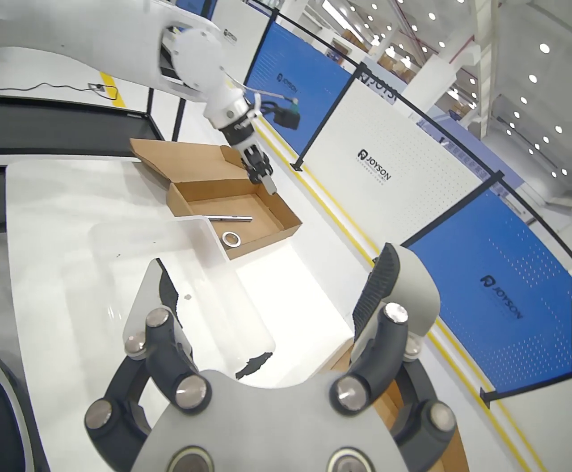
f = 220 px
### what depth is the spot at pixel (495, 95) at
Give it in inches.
It's 150.7 in away.

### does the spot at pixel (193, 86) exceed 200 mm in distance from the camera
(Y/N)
Y

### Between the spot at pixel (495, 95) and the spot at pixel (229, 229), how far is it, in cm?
About 609.0 cm.

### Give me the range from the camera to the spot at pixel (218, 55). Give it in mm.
It's 306 mm away.

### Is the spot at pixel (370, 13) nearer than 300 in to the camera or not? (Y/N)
Y

